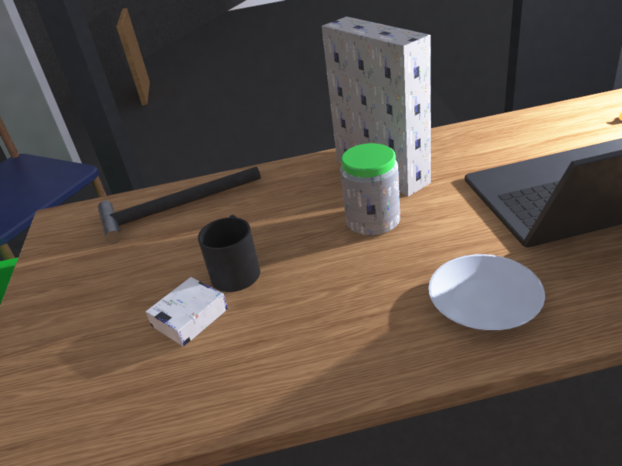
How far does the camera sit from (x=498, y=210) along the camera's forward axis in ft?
2.886

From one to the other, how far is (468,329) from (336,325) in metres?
0.168

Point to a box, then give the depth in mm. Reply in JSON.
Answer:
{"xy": [381, 93], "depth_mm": 895}

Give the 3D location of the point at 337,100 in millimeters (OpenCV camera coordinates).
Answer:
(47, -234, 997)

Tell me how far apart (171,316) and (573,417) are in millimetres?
1148

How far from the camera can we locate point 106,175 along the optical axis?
2172 millimetres

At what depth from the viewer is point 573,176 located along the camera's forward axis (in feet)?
2.191

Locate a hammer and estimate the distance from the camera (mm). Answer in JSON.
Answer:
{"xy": [168, 202], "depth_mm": 1011}

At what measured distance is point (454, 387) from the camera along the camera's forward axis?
2.104 ft

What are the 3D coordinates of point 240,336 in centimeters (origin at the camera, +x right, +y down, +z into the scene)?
(-9.3, 13.8, 74.9)

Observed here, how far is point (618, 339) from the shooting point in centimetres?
66.7

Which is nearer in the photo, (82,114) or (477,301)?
(477,301)

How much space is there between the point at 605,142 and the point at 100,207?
90.8cm

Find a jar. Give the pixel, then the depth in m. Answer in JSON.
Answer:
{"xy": [370, 189], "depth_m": 0.829}

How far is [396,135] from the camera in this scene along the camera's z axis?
0.914 meters

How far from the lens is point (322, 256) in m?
0.862

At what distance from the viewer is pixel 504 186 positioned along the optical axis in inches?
36.55

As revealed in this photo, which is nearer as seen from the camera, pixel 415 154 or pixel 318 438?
pixel 318 438

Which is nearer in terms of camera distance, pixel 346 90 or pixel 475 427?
pixel 346 90

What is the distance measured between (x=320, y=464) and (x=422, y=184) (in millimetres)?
819
